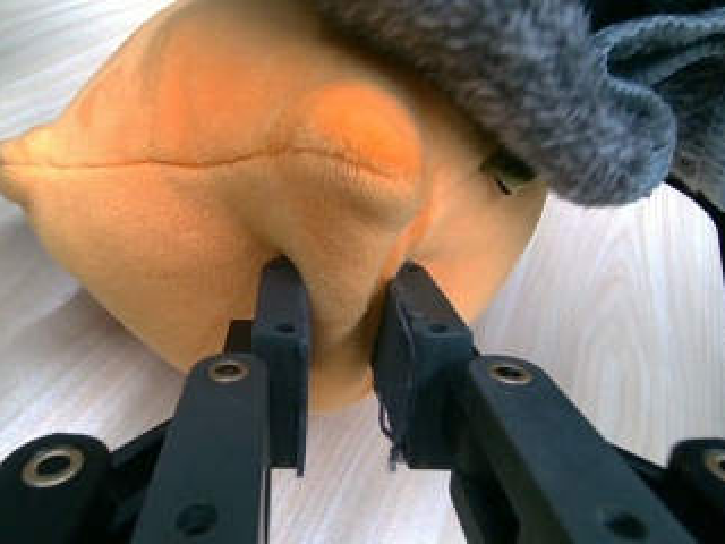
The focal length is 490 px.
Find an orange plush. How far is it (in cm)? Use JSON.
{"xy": [248, 146], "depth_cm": 8.9}
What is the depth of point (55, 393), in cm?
13.8
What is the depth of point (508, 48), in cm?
8.6
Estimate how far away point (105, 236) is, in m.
0.108
